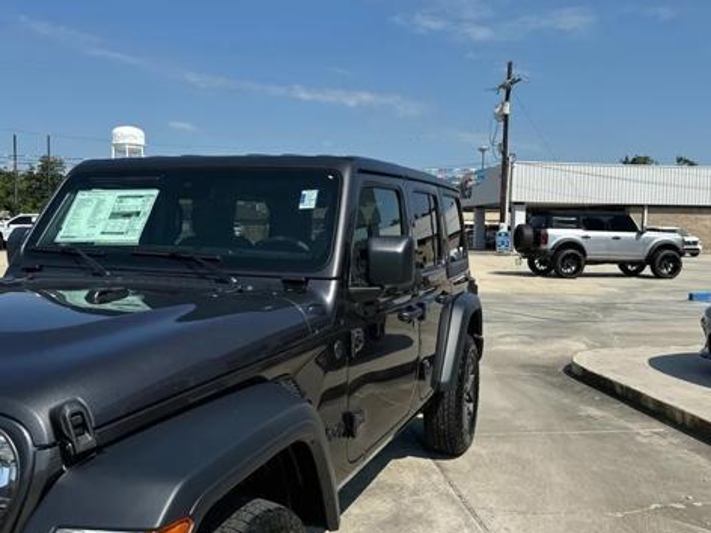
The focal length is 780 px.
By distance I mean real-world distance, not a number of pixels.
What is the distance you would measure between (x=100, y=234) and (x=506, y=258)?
32741mm

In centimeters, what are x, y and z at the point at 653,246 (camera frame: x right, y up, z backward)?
(899, 61, -2361)

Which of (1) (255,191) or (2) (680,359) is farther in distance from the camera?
(2) (680,359)

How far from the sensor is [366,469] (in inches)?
195

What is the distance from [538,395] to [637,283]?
50.5ft

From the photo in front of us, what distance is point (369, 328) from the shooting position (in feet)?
11.0

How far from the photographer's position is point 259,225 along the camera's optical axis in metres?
3.34

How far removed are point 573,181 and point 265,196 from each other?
48196 millimetres

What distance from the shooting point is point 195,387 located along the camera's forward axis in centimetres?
214

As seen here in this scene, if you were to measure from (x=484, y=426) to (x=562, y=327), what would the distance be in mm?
6358

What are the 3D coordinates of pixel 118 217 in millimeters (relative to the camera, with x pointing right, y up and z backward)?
(-1078, 222, -3532)

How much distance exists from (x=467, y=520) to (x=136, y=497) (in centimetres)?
284

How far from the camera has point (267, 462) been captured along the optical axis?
2365mm

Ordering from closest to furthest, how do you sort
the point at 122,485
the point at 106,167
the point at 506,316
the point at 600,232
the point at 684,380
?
the point at 122,485 < the point at 106,167 < the point at 684,380 < the point at 506,316 < the point at 600,232

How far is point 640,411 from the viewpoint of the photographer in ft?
22.0

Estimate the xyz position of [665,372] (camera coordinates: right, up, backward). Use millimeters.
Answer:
(3090, -1061, -7784)

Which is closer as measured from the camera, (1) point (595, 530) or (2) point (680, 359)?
(1) point (595, 530)

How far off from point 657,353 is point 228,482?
8.07m

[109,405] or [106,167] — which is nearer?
[109,405]

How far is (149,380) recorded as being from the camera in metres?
1.99

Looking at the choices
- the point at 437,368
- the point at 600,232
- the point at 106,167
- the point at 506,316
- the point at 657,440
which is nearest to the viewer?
the point at 106,167

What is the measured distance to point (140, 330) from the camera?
2.22m

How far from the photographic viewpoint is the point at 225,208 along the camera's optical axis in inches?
135
